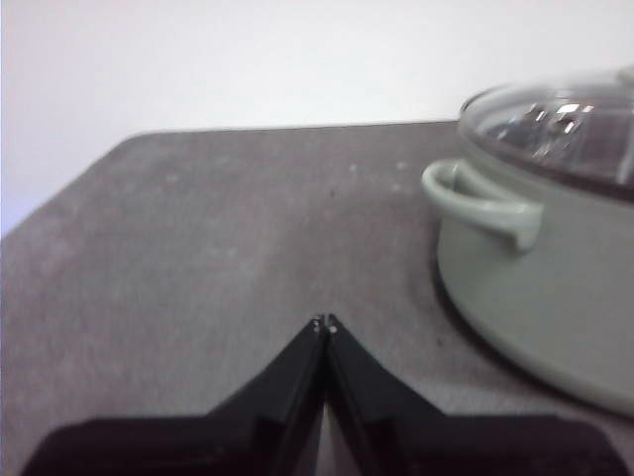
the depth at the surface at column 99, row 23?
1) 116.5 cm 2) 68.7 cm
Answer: 2
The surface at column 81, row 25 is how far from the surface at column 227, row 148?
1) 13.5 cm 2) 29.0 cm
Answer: 2
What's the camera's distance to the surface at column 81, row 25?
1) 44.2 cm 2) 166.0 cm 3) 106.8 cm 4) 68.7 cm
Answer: 4
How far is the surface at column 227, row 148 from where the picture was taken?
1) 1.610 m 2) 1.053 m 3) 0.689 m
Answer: 3
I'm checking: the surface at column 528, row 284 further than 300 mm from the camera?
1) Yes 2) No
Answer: 2
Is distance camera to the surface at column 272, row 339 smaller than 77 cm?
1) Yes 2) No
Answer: 1
